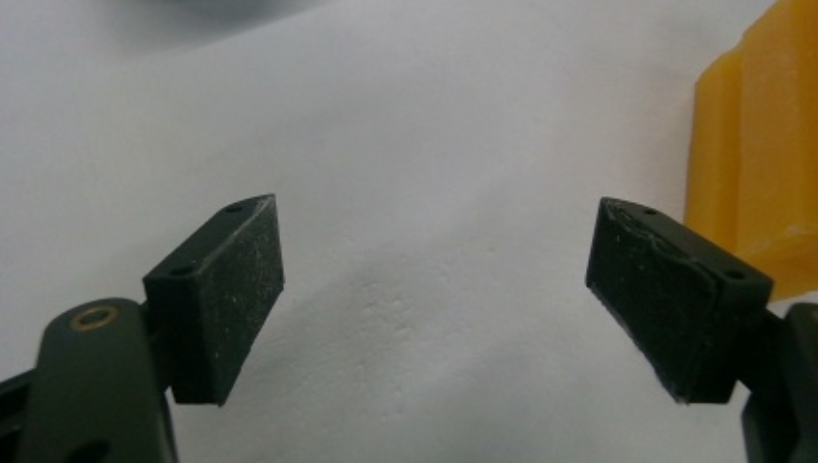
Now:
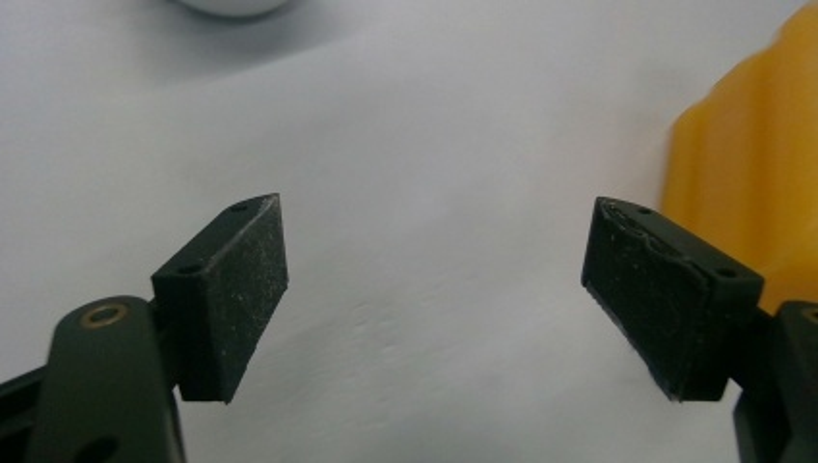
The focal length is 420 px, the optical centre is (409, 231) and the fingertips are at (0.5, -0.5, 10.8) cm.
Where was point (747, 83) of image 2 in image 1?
[788, 22]
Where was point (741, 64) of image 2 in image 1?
[776, 6]
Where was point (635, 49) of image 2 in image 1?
[651, 1]
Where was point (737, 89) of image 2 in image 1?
[779, 28]
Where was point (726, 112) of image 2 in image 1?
[766, 55]
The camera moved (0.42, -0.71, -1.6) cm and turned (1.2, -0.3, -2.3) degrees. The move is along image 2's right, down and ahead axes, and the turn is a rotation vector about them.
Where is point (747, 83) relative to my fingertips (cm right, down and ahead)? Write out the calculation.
Same point in image 1: (788, 22)
Lens distortion: small
With the camera's turn undone = (788, 22) rotated by (-1.2, 0.3, 2.3) degrees = (796, 47)
Parallax in x = 796 - 747 = 49 px
Pixels from centre = 796 - 409 = 387 px
Depth = (focal length · move right - pixels from centre · move ahead) / parallax = (420 · 0.42 - 387 · (-1.6)) / 49 = (176.4 - (-619.2)) / 49 = 795.6 / 49 = 16.2 cm
Right of the camera ≈ 13.2 cm
Down from the camera ≈ -5.8 cm
Offset = (right, down, depth) - fingertips = (13.2, -5.8, 16.2) - (0.5, -0.5, 10.8) = (12.7, -5.3, 5.4) cm
Would closing now pinch that exact spot? no
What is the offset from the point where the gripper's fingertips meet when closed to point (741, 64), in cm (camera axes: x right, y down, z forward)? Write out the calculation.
Same point in image 1: (776, 6)
Lens distortion: small
With the camera's turn undone = (776, 6) rotated by (-1.2, 0.3, 2.3) degrees = (785, 31)
Parallax in x = 785 - 741 = 44 px
Pixels from centre = 785 - 409 = 376 px
Depth = (focal length · move right - pixels from centre · move ahead) / parallax = (420 · 0.42 - 376 · (-1.6)) / 44 = (176.4 - (-601.6)) / 44 = 778 / 44 = 17.7 cm
Right of the camera ≈ 14.2 cm
Down from the camera ≈ -7.1 cm
Offset = (right, down, depth) - fingertips = (14.2, -7.1, 17.7) - (0.5, -0.5, 10.8) = (13.7, -6.6, 6.9) cm
Would closing now pinch that exact spot? no
